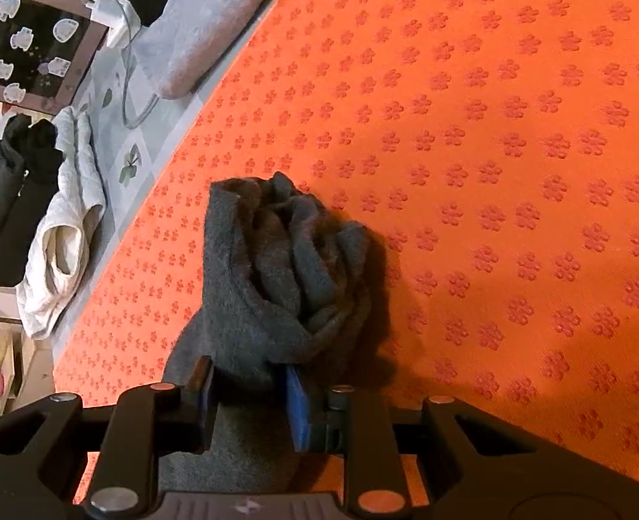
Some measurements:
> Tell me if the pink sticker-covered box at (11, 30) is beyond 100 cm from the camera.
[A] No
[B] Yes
A
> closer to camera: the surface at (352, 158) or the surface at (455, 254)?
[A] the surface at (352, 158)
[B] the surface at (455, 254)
B
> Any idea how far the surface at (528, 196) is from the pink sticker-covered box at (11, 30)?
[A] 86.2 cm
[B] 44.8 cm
A
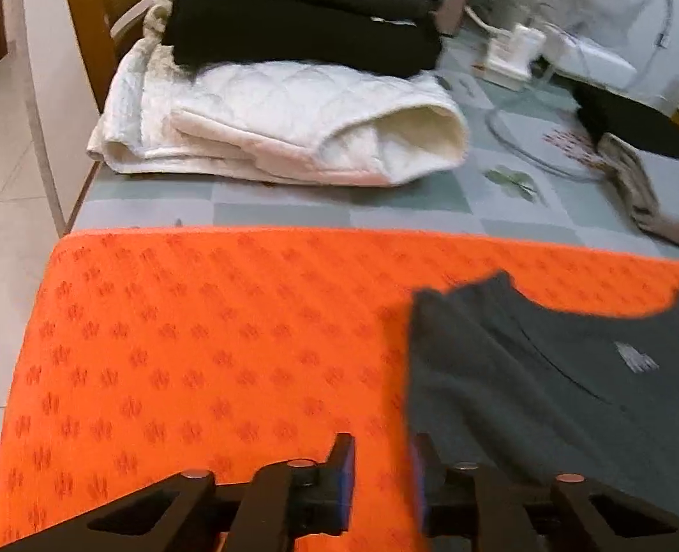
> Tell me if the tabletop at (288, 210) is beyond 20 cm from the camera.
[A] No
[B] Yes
B
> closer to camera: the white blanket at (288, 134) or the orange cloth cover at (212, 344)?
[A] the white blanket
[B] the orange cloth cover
B
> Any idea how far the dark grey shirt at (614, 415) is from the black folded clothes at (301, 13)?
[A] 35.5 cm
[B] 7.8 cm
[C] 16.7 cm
A
